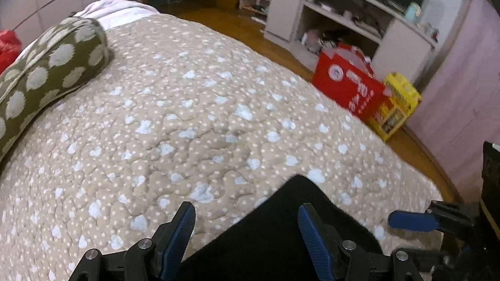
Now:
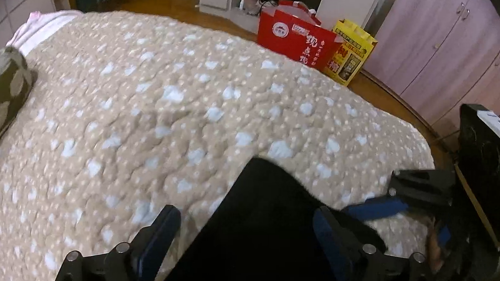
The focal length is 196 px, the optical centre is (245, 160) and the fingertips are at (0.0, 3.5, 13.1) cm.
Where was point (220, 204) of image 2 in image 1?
[263, 202]
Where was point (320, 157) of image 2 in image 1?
[345, 188]
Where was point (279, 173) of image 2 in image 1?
[312, 190]
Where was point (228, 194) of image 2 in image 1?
[272, 196]
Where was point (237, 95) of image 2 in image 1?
[293, 126]
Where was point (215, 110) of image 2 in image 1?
[274, 133]
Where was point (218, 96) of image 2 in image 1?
[278, 123]
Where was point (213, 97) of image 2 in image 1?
[274, 123]
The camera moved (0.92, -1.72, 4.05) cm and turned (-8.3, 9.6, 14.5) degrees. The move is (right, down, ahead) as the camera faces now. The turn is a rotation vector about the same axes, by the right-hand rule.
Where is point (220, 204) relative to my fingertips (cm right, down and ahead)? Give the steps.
Same point in image 1: (263, 202)
Lens distortion: small
With the camera's turn undone = (263, 202) rotated by (8.3, -9.6, -14.5) degrees = (237, 172)
Parallax in y = 172 - 204 = -32 px
Pixels from centre = 172 - 160 = 12 px
Depth = (focal length · move down - pixels from centre · move ahead) / parallax = (196 · (-1.72) - 12 · 4.05) / (-32) = (-337.12 - 48.6) / (-32) = -385.72 / (-32) = 12.1 cm
Right of the camera = (x - centre x) · depth / focal length = (220 - 245) · 12.1 / 196 = -1.5 cm
Down from the camera = (y - centre y) · depth / focal length = (204 - 160) · 12.1 / 196 = 2.7 cm
Offset = (right, down, depth) - fingertips = (-1.5, 2.7, 12.1) - (0.0, 3.5, 13.1) = (-1.5, -0.8, -1.0) cm
Is that point where the fingertips would close? yes
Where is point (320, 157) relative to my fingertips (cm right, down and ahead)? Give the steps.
Same point in image 1: (345, 188)
Lens distortion: large, but it mostly cancels out here
With the camera's turn undone = (345, 188) rotated by (8.3, -9.6, -14.5) degrees = (307, 139)
Parallax in y = 139 - 157 = -18 px
Pixels from centre = 139 - 160 = -21 px
Depth = (focal length · move down - pixels from centre · move ahead) / parallax = (196 · (-1.72) - (-21) · 4.05) / (-18) = (-337.12 - (-85.05)) / (-18) = -252.07 / (-18) = 14.0 cm
Right of the camera ≈ 5.6 cm
Down from the camera ≈ -0.2 cm
Offset = (right, down, depth) - fingertips = (5.6, -0.2, 14.0) - (0.0, 3.5, 13.1) = (5.6, -3.7, 0.9) cm
Is that point where the fingertips would close? no
